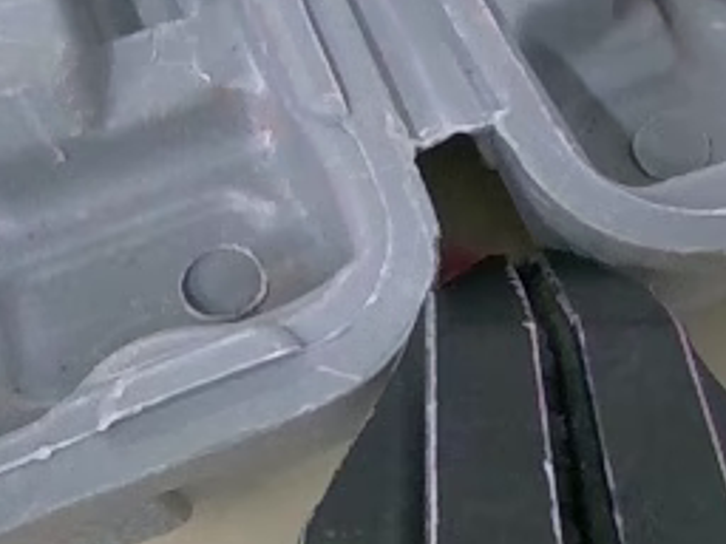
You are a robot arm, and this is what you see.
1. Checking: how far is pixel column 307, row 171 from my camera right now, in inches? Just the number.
4.0
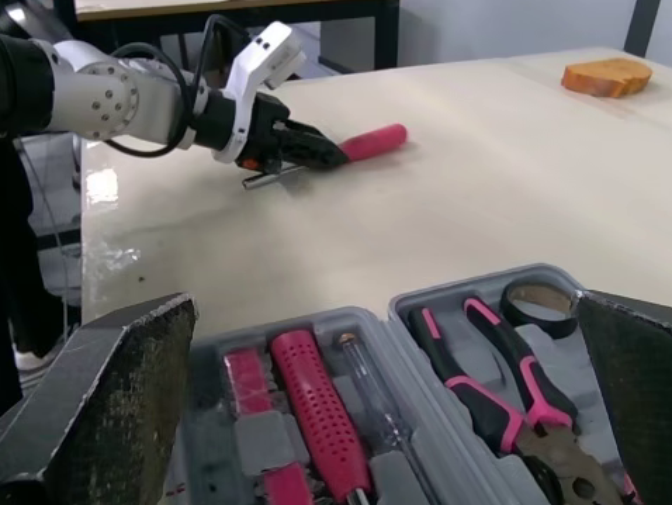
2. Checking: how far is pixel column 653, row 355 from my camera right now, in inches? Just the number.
3.0
